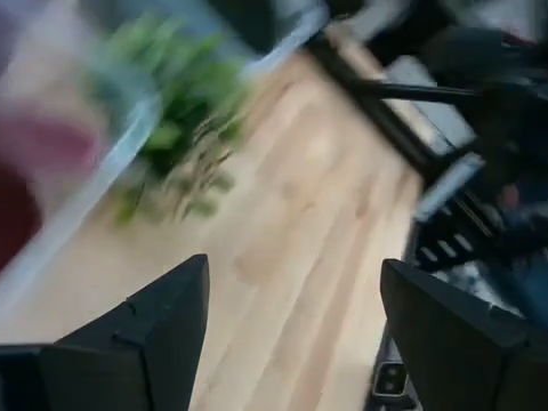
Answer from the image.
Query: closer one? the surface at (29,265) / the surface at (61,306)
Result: The surface at (29,265)
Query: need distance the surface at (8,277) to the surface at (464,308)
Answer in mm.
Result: Around 182 mm
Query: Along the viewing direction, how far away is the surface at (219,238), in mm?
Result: Around 418 mm
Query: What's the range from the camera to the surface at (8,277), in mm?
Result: Around 164 mm
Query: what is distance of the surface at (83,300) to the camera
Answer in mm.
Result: Around 311 mm
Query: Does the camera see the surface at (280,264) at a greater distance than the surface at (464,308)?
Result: Yes
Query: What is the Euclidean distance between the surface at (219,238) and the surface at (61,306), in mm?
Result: Around 172 mm
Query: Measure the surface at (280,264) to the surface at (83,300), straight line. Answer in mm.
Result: Around 223 mm
